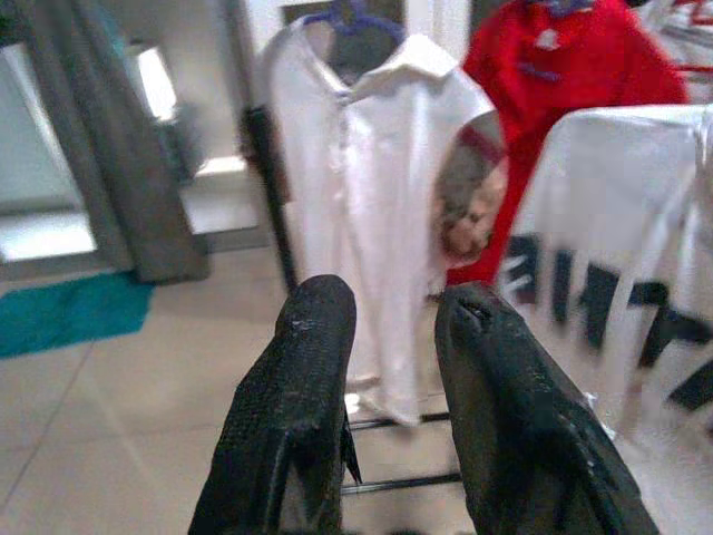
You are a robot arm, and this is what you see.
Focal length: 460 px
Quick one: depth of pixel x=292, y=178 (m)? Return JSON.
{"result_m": 0.604}

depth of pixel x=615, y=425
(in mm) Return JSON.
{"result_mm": 395}

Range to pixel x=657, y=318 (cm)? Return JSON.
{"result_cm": 34.1}

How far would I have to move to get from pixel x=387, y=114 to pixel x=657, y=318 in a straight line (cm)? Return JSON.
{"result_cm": 31.6}

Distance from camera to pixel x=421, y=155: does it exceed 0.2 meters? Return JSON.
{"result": true}

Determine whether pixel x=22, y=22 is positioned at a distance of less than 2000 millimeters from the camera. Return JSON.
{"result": true}

